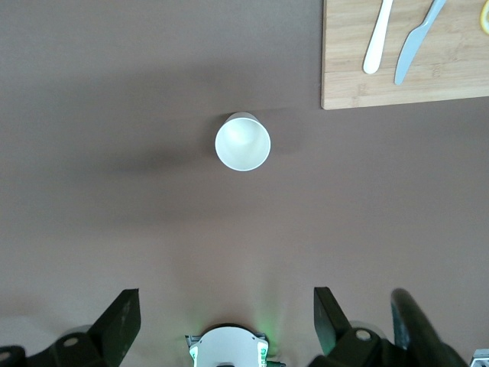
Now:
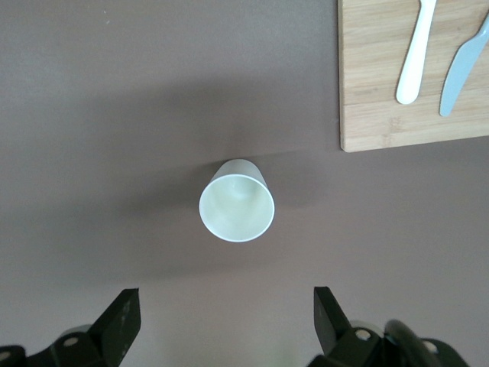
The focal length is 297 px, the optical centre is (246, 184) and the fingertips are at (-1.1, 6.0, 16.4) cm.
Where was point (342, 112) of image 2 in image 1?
[323, 78]
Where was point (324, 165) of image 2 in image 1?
[308, 119]
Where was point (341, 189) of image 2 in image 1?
[320, 140]
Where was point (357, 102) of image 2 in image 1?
[335, 70]
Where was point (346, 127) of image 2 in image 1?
[326, 89]
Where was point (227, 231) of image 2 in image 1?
[233, 163]
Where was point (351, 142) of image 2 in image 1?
[328, 102]
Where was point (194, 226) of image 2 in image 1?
[205, 167]
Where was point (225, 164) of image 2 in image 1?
[232, 115]
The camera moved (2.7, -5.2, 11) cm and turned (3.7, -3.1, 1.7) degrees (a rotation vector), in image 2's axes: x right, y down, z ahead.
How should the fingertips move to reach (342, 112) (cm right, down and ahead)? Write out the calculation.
Same point in image 1: (323, 78)
Lens distortion: small
Corrected for the turn = (323, 78) rotated by (-3.7, 3.1, -1.7) degrees = (336, 95)
Parallax in y = 95 - 112 = -17 px
Pixels from centre = 95 - 184 = -89 px
Depth = (focal length * move down - pixels from centre * move ahead) / parallax = (297 * (-5.2) - (-89) * 11) / (-17) = (-1544.4 - (-979)) / (-17) = -565.4 / (-17) = 33.3 cm
Right of the camera ≈ 10.9 cm
Down from the camera ≈ -8.2 cm
From the fingertips = (right, down, depth) - fingertips = (10.9, -8.2, 33.3) - (-1.1, 6.0, 16.4) = (12.0, -14.2, 16.9) cm
Would the fingertips close on that exact spot? no
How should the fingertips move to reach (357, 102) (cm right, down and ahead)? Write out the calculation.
Same point in image 1: (335, 70)
Lens distortion: small
Corrected for the turn = (335, 70) rotated by (-3.7, 3.1, -1.7) degrees = (347, 87)
Parallax in y = 87 - 102 = -15 px
Pixels from centre = 87 - 184 = -97 px
Depth = (focal length * move down - pixels from centre * move ahead) / parallax = (297 * (-5.2) - (-97) * 11) / (-15) = (-1544.4 - (-1067)) / (-15) = -477.4 / (-15) = 31.8 cm
Right of the camera ≈ 12.1 cm
Down from the camera ≈ -8.9 cm
From the fingertips = (right, down, depth) - fingertips = (12.1, -8.9, 31.8) - (-1.1, 6.0, 16.4) = (13.2, -14.9, 15.4) cm
Would the fingertips close on that exact spot? no
